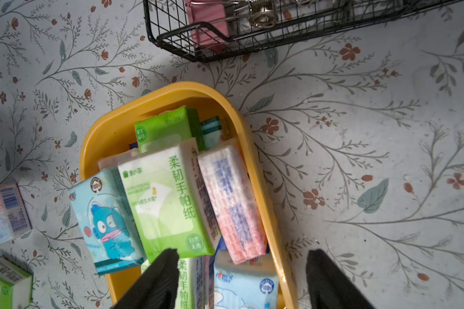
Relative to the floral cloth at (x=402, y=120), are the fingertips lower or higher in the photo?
The fingertips are lower in the photo.

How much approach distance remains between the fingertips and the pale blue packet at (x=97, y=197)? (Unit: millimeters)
It's 64 mm.

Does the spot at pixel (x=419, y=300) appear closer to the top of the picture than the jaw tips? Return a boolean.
False.

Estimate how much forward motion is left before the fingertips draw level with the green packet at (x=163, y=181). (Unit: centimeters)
5.6 cm.

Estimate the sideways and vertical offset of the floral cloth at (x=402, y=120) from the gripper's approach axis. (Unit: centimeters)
To line the gripper up with the floral cloth at (x=402, y=120) in its own frame, it should move 13.3 cm to the right and 2.1 cm up.

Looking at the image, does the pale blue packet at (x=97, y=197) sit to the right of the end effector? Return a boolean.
false

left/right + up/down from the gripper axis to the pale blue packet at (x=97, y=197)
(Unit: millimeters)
It's 114 mm to the left and 23 mm down in the gripper's frame.

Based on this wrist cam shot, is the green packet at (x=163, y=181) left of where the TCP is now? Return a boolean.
true

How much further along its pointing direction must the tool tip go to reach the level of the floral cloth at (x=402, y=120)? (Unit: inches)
4.2 in ahead.

